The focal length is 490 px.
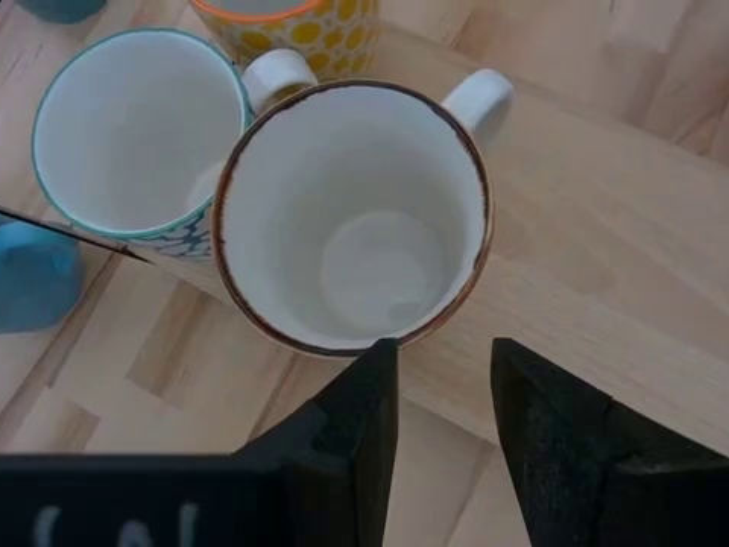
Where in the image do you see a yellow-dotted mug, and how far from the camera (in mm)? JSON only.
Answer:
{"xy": [289, 23], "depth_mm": 194}

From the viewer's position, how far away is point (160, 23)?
1.222ft

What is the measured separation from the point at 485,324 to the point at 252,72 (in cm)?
16.8

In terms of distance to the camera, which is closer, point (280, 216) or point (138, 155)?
point (280, 216)

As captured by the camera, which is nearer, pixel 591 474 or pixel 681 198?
pixel 591 474

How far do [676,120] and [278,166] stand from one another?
11.13 inches

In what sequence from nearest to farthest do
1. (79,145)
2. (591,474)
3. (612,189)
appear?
(591,474) → (79,145) → (612,189)

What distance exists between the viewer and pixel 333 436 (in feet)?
0.210

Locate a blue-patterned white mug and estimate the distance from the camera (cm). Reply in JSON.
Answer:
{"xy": [137, 137], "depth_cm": 23.6}

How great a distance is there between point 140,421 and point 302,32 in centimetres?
25.7

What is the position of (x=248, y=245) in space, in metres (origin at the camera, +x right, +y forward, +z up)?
(-0.042, 0.182, 0.010)

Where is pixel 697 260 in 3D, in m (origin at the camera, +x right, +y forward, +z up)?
(0.186, 0.258, 0.007)

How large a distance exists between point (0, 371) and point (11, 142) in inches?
6.33

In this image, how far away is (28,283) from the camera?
0.964ft

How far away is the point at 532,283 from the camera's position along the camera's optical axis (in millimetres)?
267

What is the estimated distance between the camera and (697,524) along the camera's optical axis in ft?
0.137

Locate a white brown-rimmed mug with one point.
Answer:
[357, 213]

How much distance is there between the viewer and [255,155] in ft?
0.584

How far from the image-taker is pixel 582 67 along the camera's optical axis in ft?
1.081

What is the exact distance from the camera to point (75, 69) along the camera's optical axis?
0.203 meters
